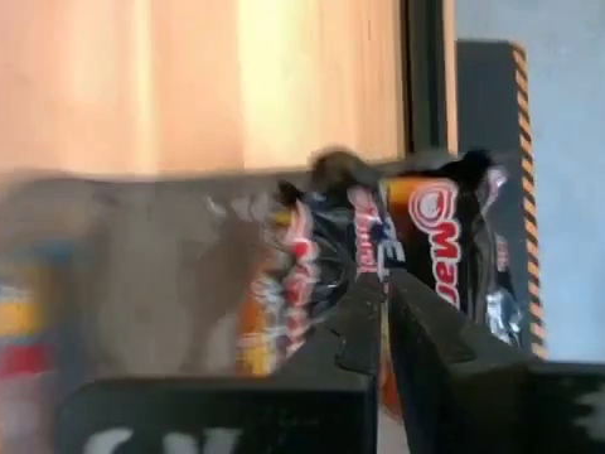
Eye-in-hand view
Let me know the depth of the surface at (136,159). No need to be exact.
The surface at (136,159) sits 23cm from the camera.
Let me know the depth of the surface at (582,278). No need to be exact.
The surface at (582,278) sits 115cm from the camera.
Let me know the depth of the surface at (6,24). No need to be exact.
The surface at (6,24) sits 22cm from the camera.
